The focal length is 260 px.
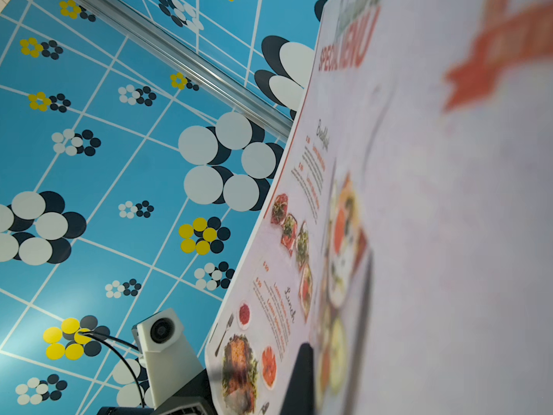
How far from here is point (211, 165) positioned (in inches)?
22.43

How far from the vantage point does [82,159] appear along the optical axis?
52.9 cm

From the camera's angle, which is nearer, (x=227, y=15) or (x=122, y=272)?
(x=227, y=15)

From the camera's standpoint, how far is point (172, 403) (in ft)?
0.738

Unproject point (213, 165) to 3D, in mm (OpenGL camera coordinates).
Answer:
(-129, 83, -571)

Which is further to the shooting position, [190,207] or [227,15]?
[190,207]

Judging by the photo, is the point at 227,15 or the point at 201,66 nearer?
the point at 227,15

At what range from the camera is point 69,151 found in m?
0.526

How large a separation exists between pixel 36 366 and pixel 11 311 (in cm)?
10.3

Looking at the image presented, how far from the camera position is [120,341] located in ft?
1.756

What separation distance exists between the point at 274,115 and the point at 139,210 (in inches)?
12.96

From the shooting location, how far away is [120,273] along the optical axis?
1.780 ft

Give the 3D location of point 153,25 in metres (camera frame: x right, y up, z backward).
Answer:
(-0.228, 0.319, -0.519)

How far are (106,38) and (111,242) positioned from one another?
1.191 ft

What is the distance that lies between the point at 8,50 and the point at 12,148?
0.518 feet

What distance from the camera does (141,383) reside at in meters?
0.553

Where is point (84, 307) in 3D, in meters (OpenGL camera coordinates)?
(-0.359, -0.177, -0.533)

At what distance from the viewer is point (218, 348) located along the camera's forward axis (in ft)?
0.709

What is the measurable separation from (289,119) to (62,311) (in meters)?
0.556

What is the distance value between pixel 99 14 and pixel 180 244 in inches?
16.92

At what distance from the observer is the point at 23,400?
1.698ft
